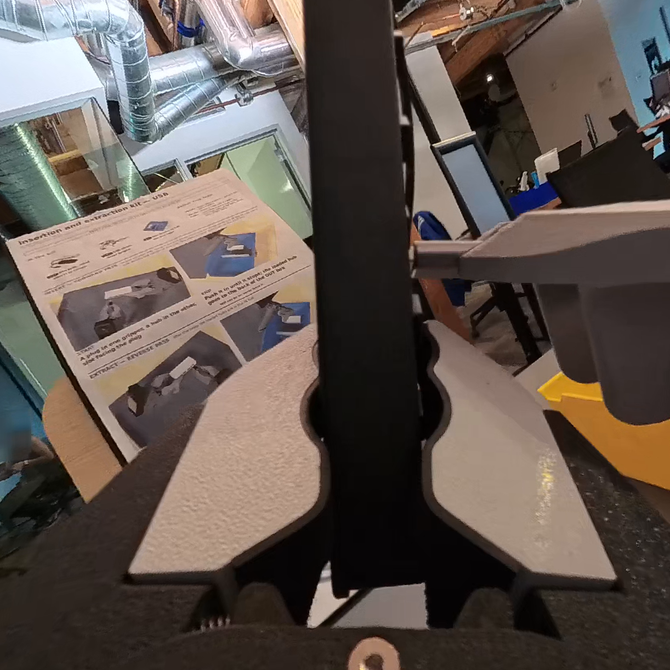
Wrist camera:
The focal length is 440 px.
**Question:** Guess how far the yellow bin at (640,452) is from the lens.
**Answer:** 37.1 cm

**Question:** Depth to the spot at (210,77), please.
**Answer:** 345.3 cm

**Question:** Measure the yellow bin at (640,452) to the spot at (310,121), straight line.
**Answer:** 42.2 cm

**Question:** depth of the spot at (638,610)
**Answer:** 5.3 cm

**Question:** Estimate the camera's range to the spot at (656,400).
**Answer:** 10.7 cm

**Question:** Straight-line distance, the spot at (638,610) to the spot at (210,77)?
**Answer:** 400.1 cm

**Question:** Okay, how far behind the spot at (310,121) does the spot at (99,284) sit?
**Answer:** 41.4 cm

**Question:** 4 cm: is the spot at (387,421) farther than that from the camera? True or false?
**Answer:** true

